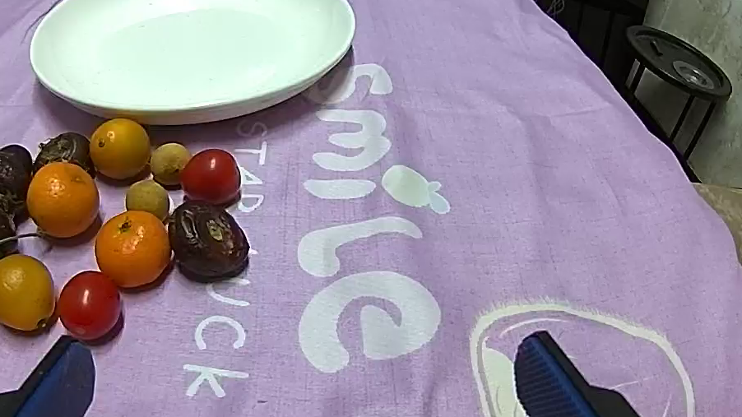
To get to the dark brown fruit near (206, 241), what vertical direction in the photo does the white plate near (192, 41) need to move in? Down.
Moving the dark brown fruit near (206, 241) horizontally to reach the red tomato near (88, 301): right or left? Left.
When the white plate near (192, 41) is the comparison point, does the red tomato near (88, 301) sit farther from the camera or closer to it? Closer.
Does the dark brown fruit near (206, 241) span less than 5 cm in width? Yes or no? Yes.
